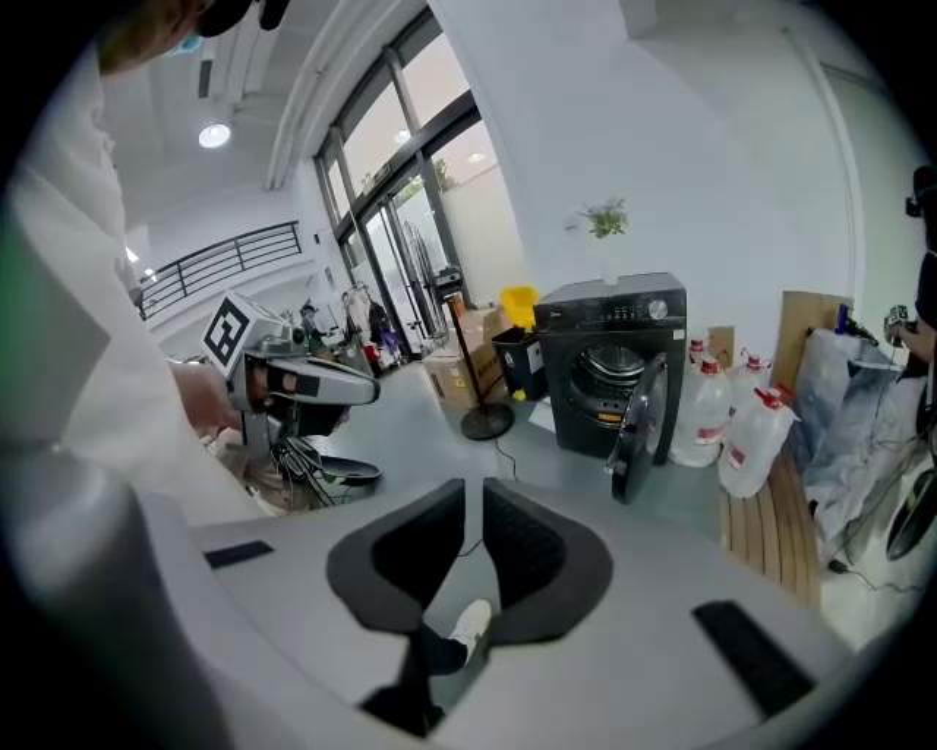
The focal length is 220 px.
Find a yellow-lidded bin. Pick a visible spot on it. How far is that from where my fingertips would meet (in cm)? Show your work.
Where the fingertips would meet: pixel (458, 478), depth ≈ 10.7 cm
Yellow-lidded bin: pixel (519, 301), depth ≈ 172.9 cm
Ahead = object depth - fingertip depth = 172.9 - 10.7 = 162.2 cm
Right of the fingertips ≈ 39.0 cm
Down from the fingertips ≈ -65.1 cm
Distance = √(ahead² + right² + down²) = √(162.2² + 39.0² + (-65.1)²) = 179.1 cm
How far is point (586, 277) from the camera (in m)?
1.32
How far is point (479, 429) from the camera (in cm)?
159.3
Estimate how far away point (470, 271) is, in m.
2.26
